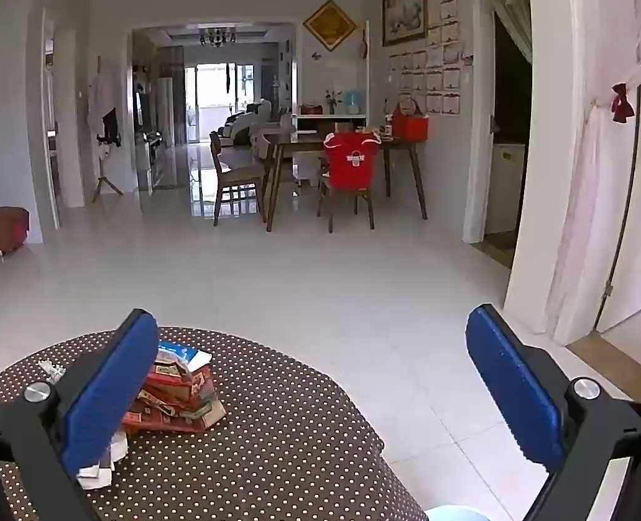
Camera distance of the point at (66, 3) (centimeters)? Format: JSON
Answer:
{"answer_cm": 280.1}
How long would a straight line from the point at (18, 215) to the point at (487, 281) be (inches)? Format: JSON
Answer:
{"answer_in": 147.2}
